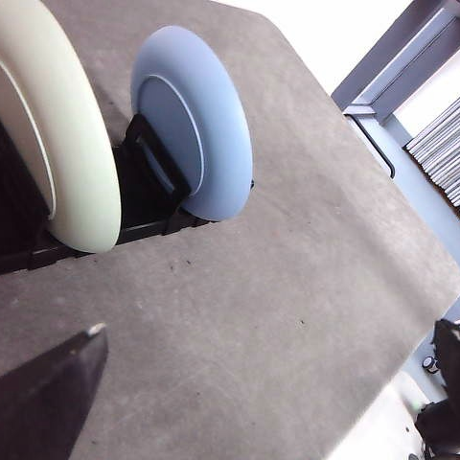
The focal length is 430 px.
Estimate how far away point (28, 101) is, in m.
0.272
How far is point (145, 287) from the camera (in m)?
0.440
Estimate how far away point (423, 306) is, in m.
0.760
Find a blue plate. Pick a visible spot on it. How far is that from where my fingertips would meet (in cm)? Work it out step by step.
Where the fingertips would meet: at (275, 334), depth ≈ 12.3 cm
Blue plate: at (182, 88), depth ≈ 37.9 cm
Forward = object depth - fingertip depth = 37.9 - 12.3 = 25.6 cm
Right of the fingertips ≈ -7.9 cm
Down from the fingertips ≈ -15.3 cm
Distance = sqrt(forward^2 + right^2 + down^2) = sqrt(25.6^2 + (-7.9)^2 + (-15.3)^2) = 30.9 cm
